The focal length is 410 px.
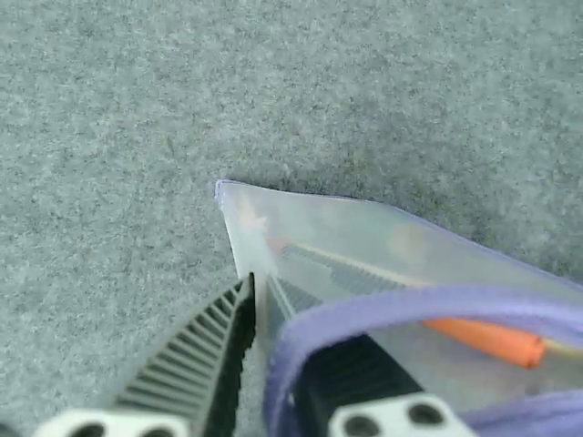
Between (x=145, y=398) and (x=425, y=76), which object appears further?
(x=425, y=76)

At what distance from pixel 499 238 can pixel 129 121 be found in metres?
0.283

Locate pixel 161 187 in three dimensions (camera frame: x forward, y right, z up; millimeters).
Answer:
(289, -90, 22)

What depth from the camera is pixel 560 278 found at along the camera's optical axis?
1.006ft

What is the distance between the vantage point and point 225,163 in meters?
0.297

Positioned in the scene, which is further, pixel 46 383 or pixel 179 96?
pixel 179 96

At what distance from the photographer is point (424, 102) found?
0.321 m

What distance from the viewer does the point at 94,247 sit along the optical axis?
0.278 metres

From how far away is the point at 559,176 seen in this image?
0.322 m

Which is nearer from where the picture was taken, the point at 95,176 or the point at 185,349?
the point at 185,349

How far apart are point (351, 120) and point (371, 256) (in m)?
0.109

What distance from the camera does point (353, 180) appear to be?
304 mm

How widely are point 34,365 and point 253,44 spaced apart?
10.59 inches

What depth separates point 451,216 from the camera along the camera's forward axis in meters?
0.307

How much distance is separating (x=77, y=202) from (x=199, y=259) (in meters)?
0.091

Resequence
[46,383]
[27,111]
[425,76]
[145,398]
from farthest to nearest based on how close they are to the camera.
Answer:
[425,76]
[27,111]
[46,383]
[145,398]

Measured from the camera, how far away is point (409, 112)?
1.045 feet

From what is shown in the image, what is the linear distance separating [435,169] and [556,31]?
169 millimetres

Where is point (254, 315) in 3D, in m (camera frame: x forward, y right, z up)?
(0.128, -0.011, -0.030)

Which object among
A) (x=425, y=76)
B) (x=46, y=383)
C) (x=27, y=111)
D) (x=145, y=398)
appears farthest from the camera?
(x=425, y=76)

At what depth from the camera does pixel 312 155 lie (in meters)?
0.304

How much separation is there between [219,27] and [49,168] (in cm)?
16.0

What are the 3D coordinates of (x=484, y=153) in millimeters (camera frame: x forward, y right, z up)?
(319, 150, 51)
